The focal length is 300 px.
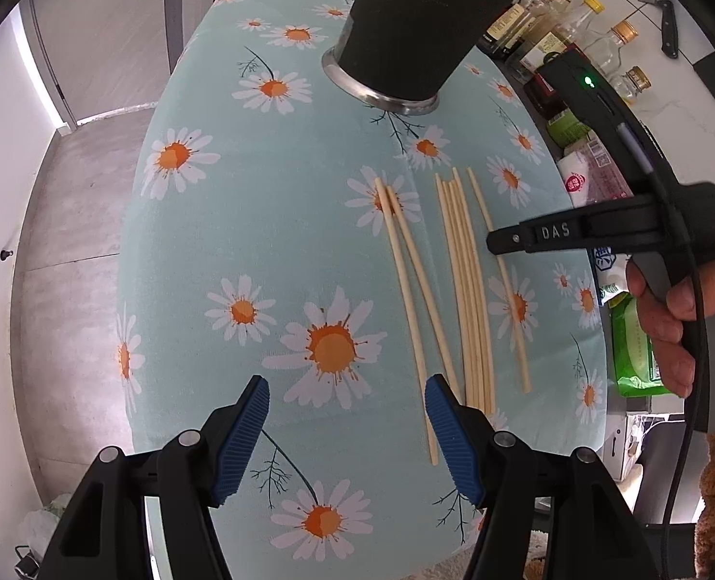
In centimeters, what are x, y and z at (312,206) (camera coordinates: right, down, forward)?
(-2.8, -5.2, 17.8)

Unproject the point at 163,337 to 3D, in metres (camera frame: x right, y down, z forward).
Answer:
(-0.103, 0.024, 0.133)

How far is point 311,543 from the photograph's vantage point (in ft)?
0.419

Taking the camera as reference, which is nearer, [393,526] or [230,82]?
[393,526]

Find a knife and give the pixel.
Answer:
(666, 17)

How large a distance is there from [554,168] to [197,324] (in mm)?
415

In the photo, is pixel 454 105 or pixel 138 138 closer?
pixel 454 105

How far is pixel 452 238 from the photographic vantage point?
8.16 inches

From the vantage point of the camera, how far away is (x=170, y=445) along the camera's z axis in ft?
0.206

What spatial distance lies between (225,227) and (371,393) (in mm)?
126

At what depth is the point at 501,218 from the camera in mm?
236

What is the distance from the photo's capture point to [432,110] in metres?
0.244

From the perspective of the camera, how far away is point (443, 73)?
0.649 feet

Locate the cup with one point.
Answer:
(415,35)

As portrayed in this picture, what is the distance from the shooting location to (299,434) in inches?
5.69

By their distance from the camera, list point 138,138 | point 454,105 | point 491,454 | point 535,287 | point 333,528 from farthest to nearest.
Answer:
point 138,138 → point 454,105 → point 535,287 → point 333,528 → point 491,454

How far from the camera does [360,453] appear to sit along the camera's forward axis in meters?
0.152

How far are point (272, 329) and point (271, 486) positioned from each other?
0.088 meters

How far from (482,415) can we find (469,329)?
115mm
